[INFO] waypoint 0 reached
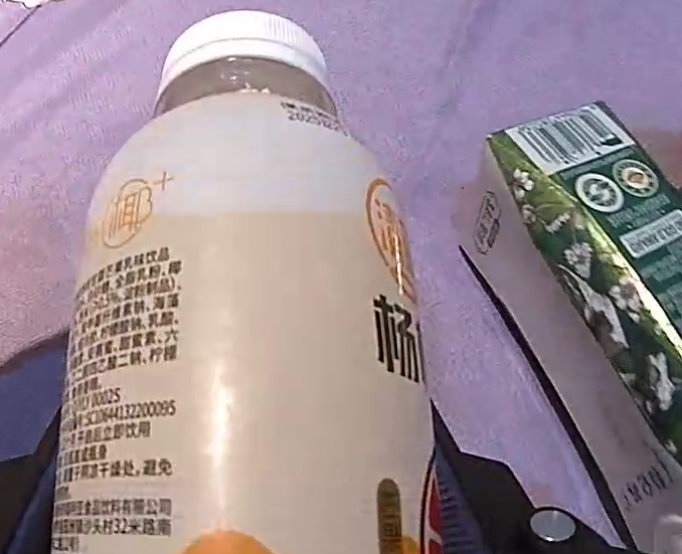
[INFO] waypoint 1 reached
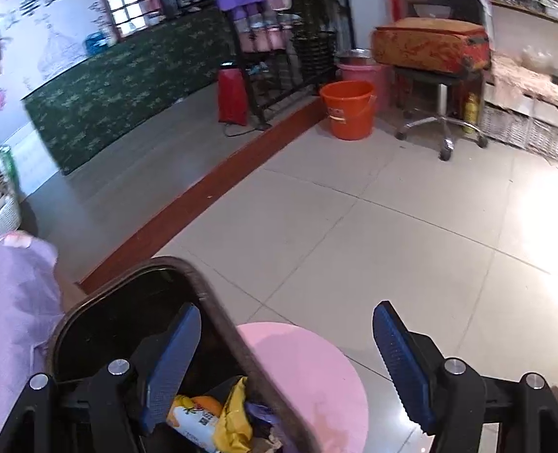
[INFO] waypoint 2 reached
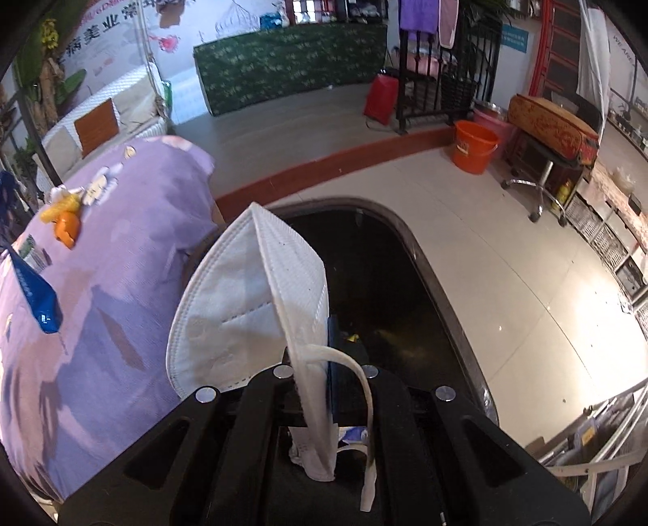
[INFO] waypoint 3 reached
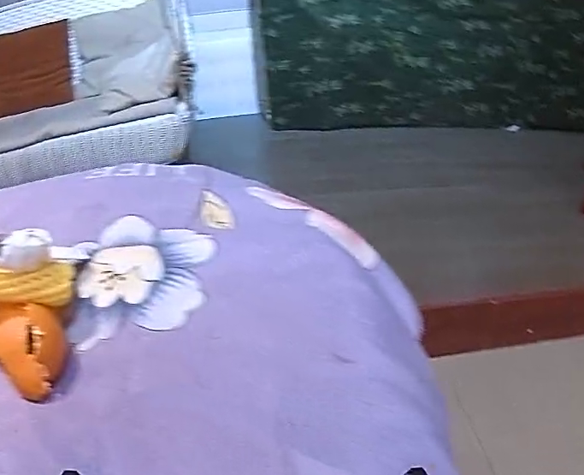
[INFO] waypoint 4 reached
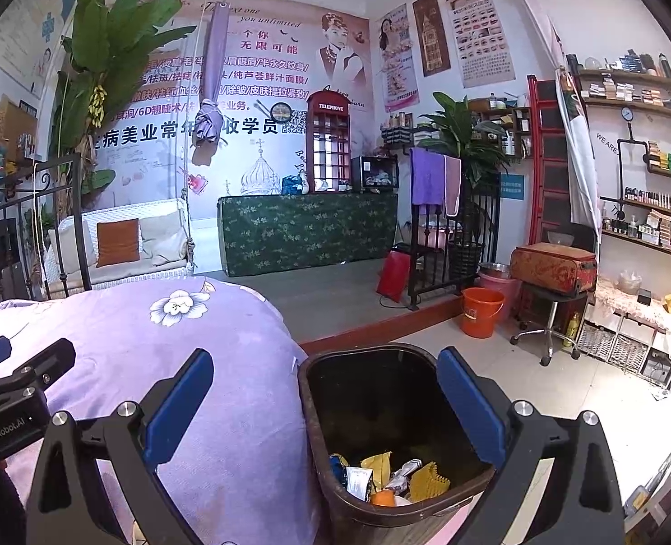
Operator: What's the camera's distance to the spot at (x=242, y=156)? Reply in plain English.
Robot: Roughly 102.5 inches.
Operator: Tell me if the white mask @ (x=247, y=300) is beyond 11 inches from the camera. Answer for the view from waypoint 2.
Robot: No
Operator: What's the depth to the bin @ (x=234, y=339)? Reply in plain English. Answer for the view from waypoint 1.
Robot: About 8.5 inches from the camera.
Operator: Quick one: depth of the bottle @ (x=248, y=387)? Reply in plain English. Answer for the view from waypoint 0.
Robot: Roughly 2.9 inches from the viewpoint.
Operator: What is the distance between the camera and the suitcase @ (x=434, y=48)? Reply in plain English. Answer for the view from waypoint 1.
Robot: That's 36.8 inches.
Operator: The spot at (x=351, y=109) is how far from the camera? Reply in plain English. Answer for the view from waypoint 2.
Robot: I'd estimate 61.9 inches.
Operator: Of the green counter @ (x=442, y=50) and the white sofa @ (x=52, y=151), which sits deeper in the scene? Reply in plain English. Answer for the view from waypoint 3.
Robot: The green counter, I'd say.
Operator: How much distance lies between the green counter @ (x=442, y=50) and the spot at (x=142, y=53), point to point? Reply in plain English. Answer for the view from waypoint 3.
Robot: Somewhere around 51.6 inches.
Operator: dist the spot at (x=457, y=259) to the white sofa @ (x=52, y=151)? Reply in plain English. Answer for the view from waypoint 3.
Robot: 43.9 inches
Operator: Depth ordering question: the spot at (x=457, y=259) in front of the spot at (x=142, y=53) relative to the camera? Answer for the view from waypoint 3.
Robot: Yes
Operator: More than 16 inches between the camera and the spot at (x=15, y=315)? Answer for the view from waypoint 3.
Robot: No
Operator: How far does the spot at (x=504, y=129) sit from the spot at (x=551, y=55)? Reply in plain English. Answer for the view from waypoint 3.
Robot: It's about 18.4 inches.
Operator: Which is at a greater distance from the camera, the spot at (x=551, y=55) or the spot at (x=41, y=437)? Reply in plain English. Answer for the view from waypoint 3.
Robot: The spot at (x=551, y=55) is further.
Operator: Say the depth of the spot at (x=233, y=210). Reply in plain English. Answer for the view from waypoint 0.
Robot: Close to 3.3 inches.
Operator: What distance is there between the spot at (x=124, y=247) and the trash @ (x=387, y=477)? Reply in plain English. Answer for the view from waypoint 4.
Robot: They're about 82.1 inches apart.
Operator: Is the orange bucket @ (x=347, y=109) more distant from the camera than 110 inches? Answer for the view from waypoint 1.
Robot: No
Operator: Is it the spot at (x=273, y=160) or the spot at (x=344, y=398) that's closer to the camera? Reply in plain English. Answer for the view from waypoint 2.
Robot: The spot at (x=344, y=398) is in front.
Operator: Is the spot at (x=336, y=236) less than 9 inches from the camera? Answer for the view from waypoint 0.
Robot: Yes
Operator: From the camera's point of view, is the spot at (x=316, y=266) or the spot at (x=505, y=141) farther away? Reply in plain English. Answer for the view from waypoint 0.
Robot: The spot at (x=505, y=141), I'd say.
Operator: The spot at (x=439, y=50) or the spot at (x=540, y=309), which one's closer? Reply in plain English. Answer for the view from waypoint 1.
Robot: Going with the spot at (x=540, y=309).
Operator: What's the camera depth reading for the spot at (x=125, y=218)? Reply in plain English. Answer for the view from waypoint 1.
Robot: Roughly 48.2 inches.
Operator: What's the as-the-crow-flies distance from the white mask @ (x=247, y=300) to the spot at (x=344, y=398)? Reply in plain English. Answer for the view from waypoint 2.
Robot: That's roughly 2.4 inches.
